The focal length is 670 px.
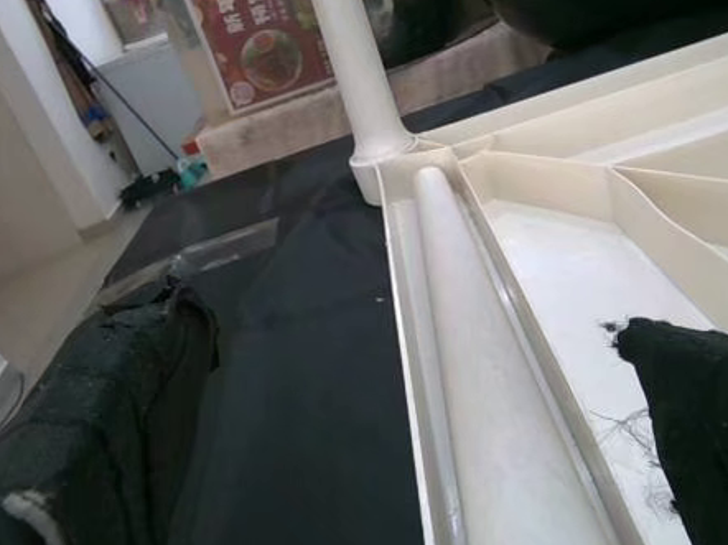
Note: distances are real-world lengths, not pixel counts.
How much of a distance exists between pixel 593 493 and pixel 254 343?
22.0 centimetres

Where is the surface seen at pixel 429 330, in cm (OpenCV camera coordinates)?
(2.8, 2.4, 28.8)

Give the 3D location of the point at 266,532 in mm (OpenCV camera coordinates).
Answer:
(-34, 92, 244)

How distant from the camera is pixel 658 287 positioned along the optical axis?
0.920 ft

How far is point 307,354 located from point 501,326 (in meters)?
0.115

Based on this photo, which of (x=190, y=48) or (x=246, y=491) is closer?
(x=246, y=491)

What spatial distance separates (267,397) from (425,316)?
84mm

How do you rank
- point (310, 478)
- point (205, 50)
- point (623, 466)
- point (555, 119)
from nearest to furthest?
1. point (623, 466)
2. point (310, 478)
3. point (555, 119)
4. point (205, 50)

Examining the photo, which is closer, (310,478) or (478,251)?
(310,478)

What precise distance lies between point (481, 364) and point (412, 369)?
38mm

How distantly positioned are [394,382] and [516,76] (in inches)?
18.54

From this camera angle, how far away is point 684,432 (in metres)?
0.086

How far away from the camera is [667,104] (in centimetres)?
42.6

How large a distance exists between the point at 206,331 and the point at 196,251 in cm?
44.2

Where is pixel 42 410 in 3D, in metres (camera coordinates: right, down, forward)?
(-0.032, 0.014, 0.069)

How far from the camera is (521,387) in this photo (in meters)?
0.224

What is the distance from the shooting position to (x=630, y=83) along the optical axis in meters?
0.450

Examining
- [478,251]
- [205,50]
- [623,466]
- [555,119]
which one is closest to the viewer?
[623,466]

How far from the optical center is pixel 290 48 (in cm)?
98.0

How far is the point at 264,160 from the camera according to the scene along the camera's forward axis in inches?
39.62

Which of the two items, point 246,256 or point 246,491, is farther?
point 246,256

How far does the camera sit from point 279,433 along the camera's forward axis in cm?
29.1

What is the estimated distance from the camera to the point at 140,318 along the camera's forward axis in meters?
0.086
